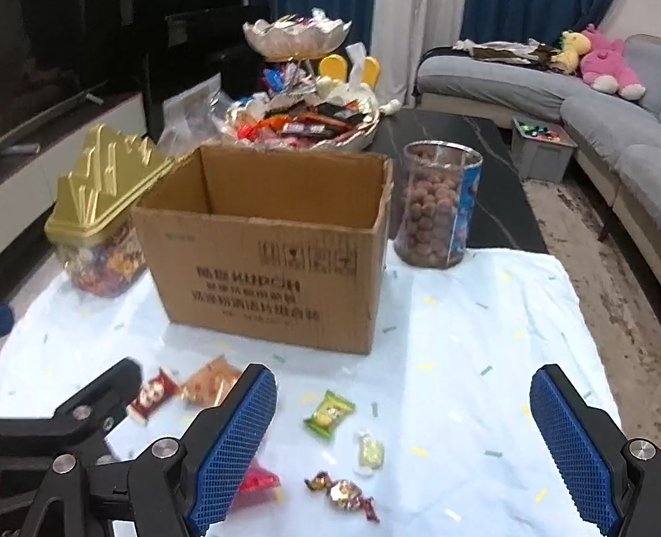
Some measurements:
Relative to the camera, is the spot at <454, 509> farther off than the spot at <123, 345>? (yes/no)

No

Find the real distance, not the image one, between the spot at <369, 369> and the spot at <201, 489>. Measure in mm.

Approx. 306 millimetres

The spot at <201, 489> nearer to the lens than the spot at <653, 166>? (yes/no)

Yes

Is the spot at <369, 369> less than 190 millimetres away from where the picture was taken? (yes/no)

No

